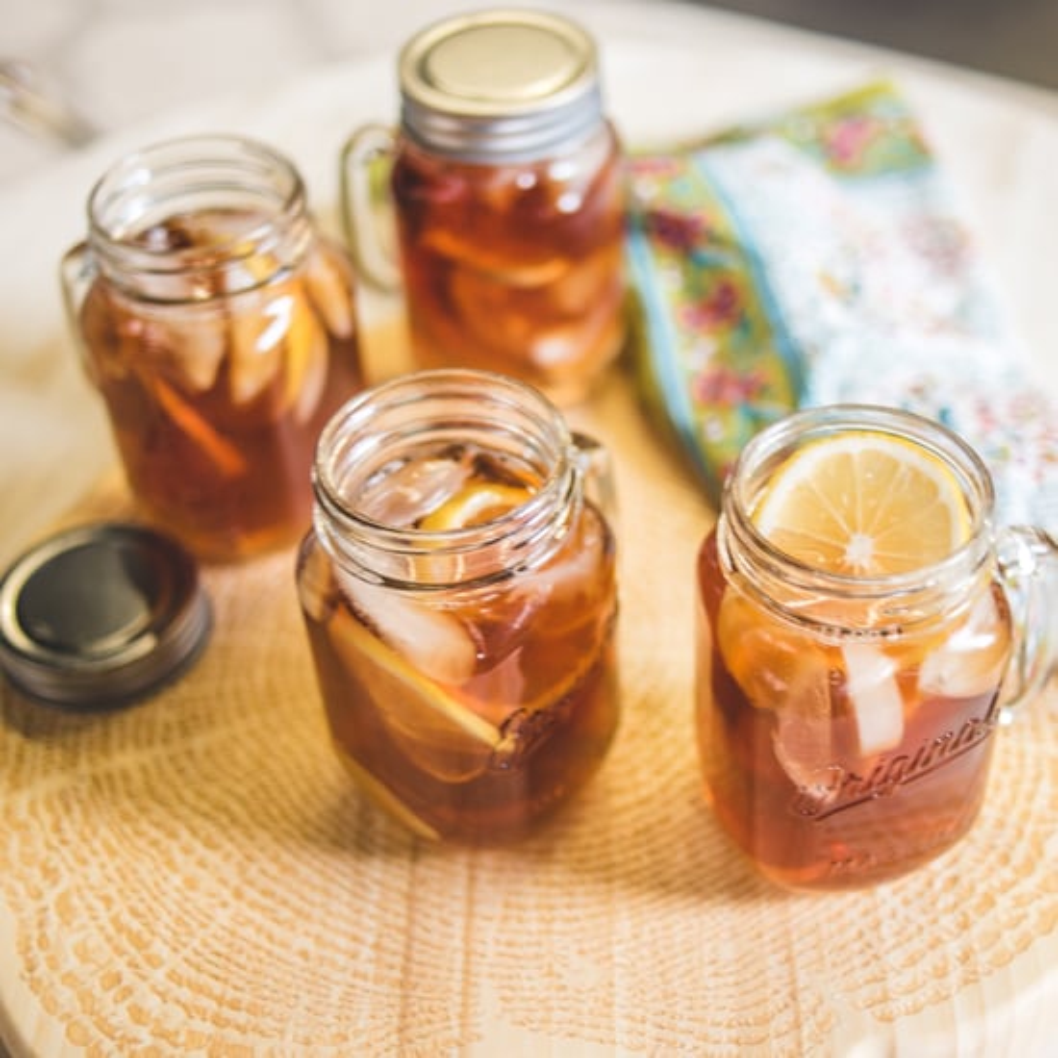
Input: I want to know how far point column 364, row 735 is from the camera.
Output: Close to 28.4in.
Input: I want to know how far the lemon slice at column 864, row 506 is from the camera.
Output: Close to 26.9in.
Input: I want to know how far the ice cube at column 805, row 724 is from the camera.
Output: Close to 26.5in.
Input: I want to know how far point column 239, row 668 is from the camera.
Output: Close to 31.5in.
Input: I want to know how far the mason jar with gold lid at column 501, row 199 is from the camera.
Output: Close to 32.7in.
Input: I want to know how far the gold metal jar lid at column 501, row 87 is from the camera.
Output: Close to 32.5in.
